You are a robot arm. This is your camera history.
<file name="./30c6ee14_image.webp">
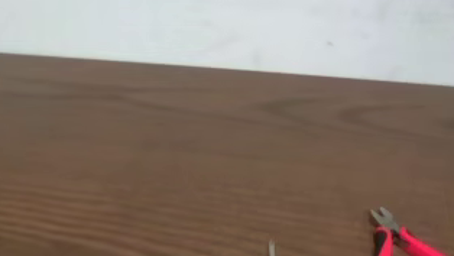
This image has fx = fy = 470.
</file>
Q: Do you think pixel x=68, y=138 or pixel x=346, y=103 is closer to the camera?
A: That would be pixel x=68, y=138.
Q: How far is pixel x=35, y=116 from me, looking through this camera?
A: 52.0 cm from the camera.
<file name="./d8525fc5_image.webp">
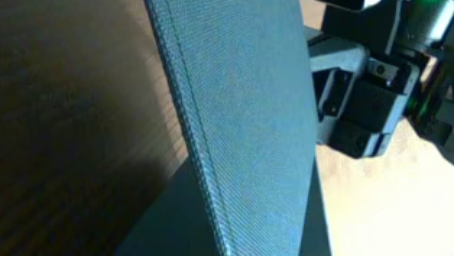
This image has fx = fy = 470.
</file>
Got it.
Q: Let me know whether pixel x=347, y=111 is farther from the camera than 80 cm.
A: No
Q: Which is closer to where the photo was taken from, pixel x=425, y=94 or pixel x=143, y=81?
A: The nearer one is pixel x=143, y=81.
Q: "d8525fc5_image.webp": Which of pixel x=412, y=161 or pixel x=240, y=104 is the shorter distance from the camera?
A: Pixel x=240, y=104.
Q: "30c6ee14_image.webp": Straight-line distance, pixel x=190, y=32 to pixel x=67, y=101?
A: 18.3 cm
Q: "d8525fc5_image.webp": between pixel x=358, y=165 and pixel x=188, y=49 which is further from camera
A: Pixel x=358, y=165 sits farther back.
